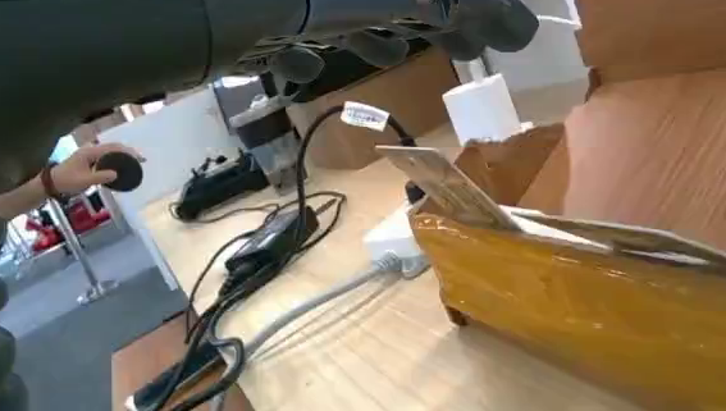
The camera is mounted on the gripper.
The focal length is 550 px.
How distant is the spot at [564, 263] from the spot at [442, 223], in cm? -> Looks like 7.7cm.
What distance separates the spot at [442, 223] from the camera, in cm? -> Around 27.5cm.
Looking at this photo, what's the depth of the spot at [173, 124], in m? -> Depth: 1.469m.
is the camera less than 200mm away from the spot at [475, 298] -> no
